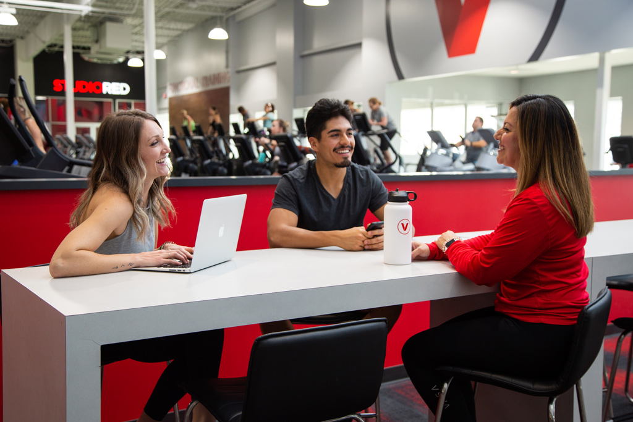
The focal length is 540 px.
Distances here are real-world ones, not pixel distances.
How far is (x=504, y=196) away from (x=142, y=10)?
13051 mm

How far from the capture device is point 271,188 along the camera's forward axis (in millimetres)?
2566

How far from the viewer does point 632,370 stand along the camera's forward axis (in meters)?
2.73

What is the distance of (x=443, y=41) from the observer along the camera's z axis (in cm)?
954

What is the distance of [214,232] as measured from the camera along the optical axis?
1368 millimetres

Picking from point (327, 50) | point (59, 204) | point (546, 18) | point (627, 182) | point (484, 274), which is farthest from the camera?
point (327, 50)

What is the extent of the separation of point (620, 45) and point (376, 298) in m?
7.47

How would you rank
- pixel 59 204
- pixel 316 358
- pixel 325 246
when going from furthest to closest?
pixel 59 204 → pixel 325 246 → pixel 316 358

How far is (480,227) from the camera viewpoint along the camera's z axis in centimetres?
316

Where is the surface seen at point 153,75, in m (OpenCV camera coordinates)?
(-1.70, -1.41, 5.62)

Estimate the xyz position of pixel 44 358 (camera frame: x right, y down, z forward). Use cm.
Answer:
(-53, 29, 106)

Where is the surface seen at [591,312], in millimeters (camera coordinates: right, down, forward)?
(631, 233, 1237)

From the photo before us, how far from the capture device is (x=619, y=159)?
5.11 meters

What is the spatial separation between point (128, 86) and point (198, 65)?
3.35m

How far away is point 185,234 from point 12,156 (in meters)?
1.76

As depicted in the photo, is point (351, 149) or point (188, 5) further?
point (188, 5)

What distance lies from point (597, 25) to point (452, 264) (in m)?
7.27

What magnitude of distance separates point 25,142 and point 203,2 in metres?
11.1

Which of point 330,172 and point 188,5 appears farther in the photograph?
point 188,5

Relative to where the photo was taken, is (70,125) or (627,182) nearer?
(627,182)

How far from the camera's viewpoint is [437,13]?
9.56 meters

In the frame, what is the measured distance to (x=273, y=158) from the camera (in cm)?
774

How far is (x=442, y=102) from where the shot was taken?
1208 cm
